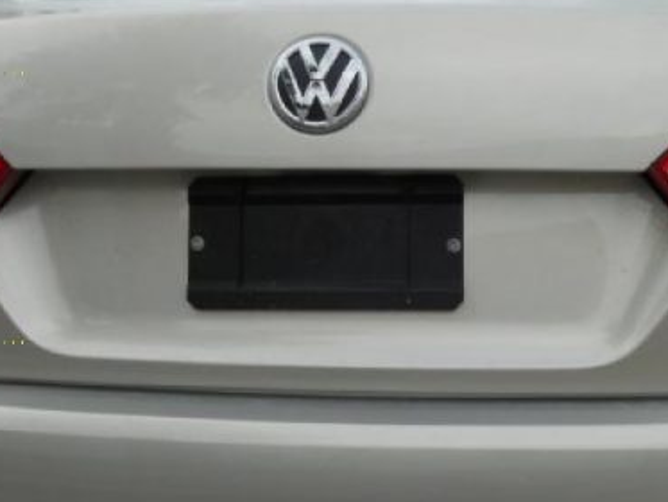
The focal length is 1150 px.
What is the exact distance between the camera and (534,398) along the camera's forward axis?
149cm

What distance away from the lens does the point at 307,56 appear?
1.51 metres

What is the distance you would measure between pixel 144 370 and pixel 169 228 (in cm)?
20

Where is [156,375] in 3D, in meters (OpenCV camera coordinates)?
(-0.24, 0.17, 1.55)

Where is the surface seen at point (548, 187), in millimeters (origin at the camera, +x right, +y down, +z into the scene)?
(283, -84, 1504)

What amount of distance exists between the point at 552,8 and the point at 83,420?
85 centimetres

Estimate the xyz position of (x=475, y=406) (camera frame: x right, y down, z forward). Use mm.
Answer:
(184, 202, 1491)

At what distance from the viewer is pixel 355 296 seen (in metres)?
1.56

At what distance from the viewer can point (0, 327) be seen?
159cm

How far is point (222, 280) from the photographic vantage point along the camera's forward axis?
62.1 inches

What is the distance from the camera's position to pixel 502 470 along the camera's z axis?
56.9 inches

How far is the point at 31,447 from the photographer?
5.05 ft

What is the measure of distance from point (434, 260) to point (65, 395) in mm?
532

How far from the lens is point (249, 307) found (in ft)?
5.14

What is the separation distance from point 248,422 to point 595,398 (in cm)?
45

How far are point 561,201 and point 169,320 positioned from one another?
1.81 ft

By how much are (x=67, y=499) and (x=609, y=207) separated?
0.81m

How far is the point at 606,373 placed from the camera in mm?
1481
